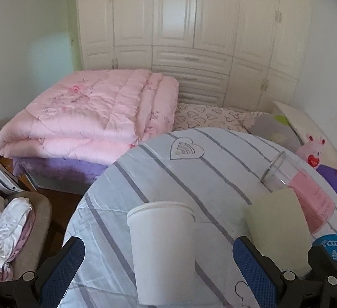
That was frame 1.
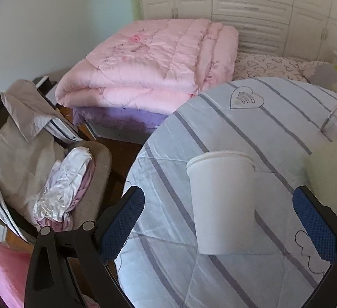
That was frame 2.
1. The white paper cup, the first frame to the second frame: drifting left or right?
right
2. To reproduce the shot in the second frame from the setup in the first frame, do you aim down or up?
down
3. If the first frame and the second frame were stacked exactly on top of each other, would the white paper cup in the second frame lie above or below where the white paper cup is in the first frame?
above
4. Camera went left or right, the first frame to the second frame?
left
